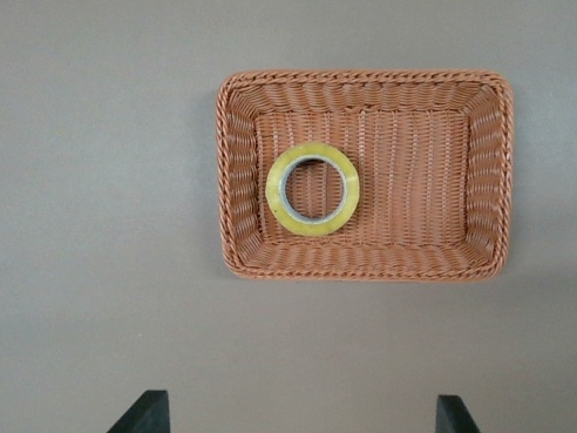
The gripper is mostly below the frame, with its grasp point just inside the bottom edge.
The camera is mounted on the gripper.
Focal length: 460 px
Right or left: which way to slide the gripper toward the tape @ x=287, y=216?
left

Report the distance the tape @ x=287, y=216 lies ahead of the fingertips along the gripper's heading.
419 millimeters

